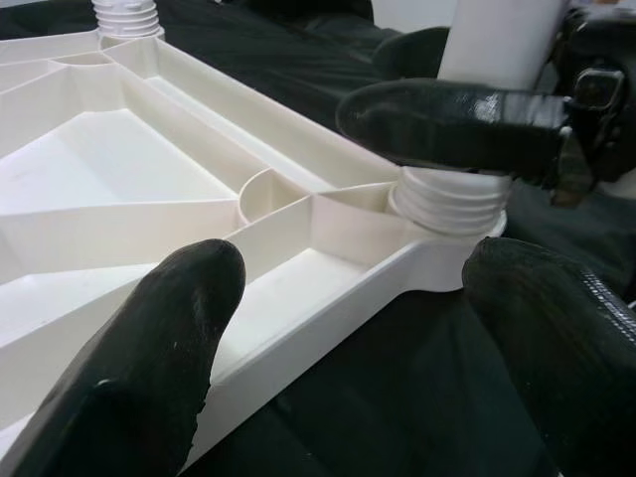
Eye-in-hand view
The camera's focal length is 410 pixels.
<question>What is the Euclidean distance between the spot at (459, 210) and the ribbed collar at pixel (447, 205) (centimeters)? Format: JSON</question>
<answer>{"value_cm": 0.5}</answer>
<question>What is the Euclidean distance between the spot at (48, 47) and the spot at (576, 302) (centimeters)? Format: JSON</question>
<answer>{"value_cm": 34.1}</answer>
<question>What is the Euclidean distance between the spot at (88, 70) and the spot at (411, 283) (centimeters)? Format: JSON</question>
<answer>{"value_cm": 22.9}</answer>
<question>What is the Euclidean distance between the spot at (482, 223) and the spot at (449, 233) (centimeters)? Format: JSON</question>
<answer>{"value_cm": 1.2}</answer>
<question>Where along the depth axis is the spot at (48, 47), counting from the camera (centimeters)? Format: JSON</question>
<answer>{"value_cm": 27.5}</answer>
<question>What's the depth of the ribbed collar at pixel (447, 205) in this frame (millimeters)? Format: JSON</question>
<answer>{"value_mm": 141}</answer>
